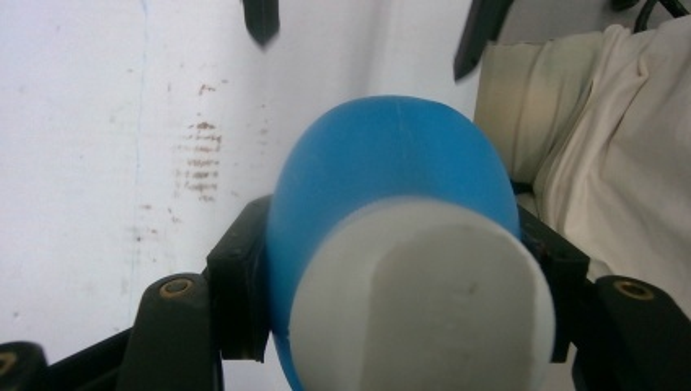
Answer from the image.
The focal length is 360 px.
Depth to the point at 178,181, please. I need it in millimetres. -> Roughly 329 millimetres.
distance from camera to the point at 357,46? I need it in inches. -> Depth: 12.3 inches.
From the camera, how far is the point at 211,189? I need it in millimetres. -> About 328 millimetres.
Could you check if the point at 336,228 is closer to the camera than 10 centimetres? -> Yes.
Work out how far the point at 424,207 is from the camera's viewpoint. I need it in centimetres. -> It's about 6.1 centimetres away.
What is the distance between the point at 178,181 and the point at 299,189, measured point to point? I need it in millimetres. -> Just about 287 millimetres.
